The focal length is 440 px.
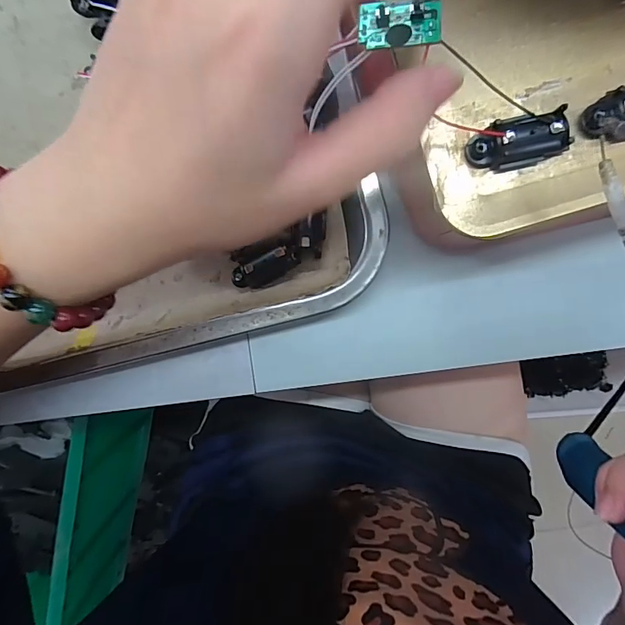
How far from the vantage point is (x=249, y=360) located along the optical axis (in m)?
0.247

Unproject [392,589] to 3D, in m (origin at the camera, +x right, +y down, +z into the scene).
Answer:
(0.043, 0.147, 0.245)

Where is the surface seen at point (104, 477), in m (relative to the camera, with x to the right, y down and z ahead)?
(-0.284, 0.222, 0.618)

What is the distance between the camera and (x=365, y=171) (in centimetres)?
12.6

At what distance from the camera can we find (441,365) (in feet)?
0.790

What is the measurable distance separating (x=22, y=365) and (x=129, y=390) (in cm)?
5.5

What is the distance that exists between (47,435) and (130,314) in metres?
0.623

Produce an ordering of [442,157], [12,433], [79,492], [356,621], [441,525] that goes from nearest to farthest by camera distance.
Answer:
[442,157], [356,621], [441,525], [79,492], [12,433]

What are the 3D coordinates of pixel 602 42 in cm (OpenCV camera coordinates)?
(11.3, -10.5, 16.1)

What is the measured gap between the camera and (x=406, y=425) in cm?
42.8

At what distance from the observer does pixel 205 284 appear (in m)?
0.241

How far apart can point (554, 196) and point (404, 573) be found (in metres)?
0.221

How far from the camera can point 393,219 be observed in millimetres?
226

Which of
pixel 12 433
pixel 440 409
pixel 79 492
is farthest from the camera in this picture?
pixel 12 433

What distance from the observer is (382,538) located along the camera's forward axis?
0.294 meters

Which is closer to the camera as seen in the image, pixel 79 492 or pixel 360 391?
pixel 360 391

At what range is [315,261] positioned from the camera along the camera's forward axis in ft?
0.765

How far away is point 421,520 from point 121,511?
22.08 inches

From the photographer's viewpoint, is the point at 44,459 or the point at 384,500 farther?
the point at 44,459

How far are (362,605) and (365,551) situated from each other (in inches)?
2.06

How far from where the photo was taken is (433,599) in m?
0.244

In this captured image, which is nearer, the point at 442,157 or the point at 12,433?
the point at 442,157

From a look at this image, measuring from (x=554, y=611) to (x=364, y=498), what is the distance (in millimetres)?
128
